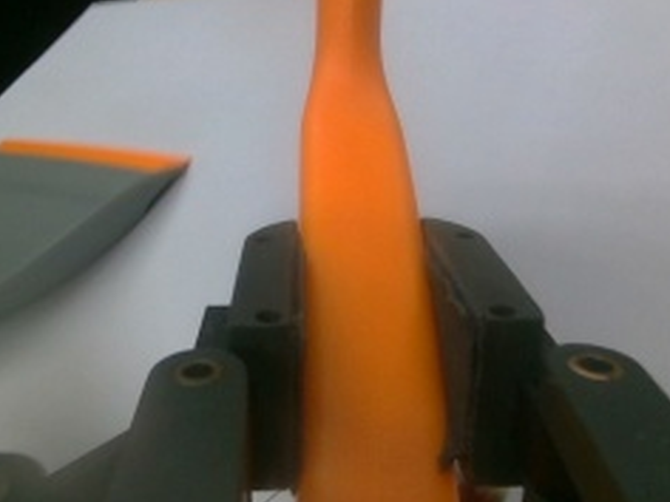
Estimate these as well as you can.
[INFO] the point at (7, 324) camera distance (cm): 28.5
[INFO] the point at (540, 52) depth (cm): 27.9
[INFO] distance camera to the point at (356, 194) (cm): 9.7
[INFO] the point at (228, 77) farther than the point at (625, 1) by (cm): 8.1
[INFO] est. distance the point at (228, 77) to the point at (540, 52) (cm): 17.8
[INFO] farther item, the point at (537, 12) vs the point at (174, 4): point at (174, 4)
